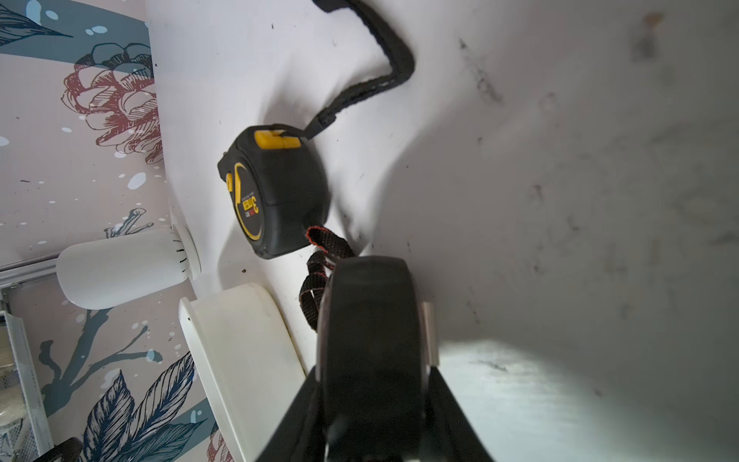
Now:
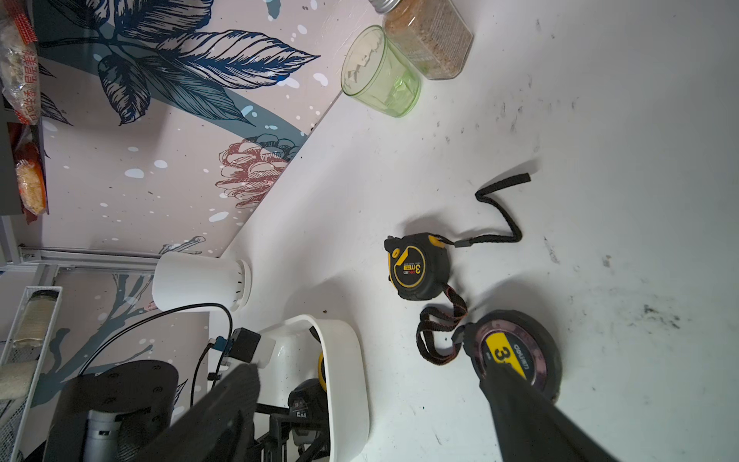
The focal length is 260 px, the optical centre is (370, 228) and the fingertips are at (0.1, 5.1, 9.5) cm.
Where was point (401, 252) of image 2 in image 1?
[234, 178]
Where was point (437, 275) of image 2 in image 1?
[288, 208]
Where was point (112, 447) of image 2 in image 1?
out of view
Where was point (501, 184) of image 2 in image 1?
out of view
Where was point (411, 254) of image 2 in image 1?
[242, 178]
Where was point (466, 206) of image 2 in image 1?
[314, 36]
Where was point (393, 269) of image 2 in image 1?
[237, 211]
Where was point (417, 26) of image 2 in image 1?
out of view
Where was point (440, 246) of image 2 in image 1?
[288, 145]
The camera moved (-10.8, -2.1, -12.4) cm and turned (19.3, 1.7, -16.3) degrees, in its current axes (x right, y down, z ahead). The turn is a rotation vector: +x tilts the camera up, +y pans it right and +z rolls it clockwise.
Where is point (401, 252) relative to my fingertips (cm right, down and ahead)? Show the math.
Same point in image 1: (234, 178)
Lens distortion: small
Without the rotation = (234, 178) rotated by (-19.3, -1.7, 16.3) degrees = (236, 228)
Disparity in x = 236 - 401 = -165 px
Pixels from centre = 236 - 370 = -134 px
Depth = (focal length * move right - pixels from centre * move ahead) / disparity = (260 * (-10.8) - (-134) * (-12.4)) / (-165) = (-2808 - 1661.6) / (-165) = -4469.6 / (-165) = 27.1 cm
Right of the camera = (x - centre x) * depth / focal length = (401 - 370) * 27.1 / 260 = 3.2 cm
Down from the camera = (y - centre y) * depth / focal length = (252 - 228) * 27.1 / 260 = 2.5 cm
From the fingertips = (right, down, depth) - fingertips = (3.2, 2.5, 27.1) - (0.1, 5.1, 9.5) = (3.1, -2.6, 17.6) cm
If I closed now, would that point be between the fingertips? no
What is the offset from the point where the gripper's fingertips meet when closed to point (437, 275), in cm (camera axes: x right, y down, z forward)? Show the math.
Same point in image 1: (288, 208)
Lens distortion: small
Without the rotation = (288, 208) rotated by (-19.3, -1.7, 16.3) degrees = (275, 272)
Disparity in x = 275 - 437 = -162 px
Pixels from centre = 275 - 370 = -95 px
Depth = (focal length * move right - pixels from centre * move ahead) / disparity = (260 * (-10.8) - (-95) * (-12.4)) / (-162) = (-2808 - 1178) / (-162) = -3986 / (-162) = 24.6 cm
Right of the camera ≈ 6.3 cm
Down from the camera ≈ 4.2 cm
From the fingertips = (right, down, depth) - fingertips = (6.3, 4.2, 24.6) - (0.1, 5.1, 9.5) = (6.2, -0.9, 15.1) cm
If I closed now, would that point be between the fingertips? no
